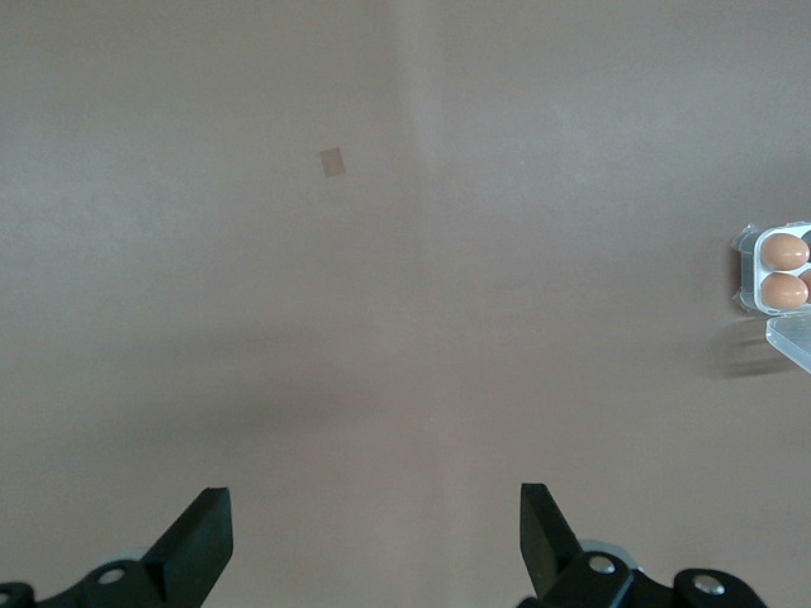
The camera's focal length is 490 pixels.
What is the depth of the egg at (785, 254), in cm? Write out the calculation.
Physical span ≈ 4.1 cm
Edge pixels: (785, 233), (785, 270)
Apparent span = 270 − 233 = 37 px
Distance = focal length × physical span / apparent span = 490 × 4.1 / 37 = 54.3 cm
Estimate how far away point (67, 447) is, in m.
0.607
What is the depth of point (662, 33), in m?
0.538
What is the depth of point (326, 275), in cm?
57.7
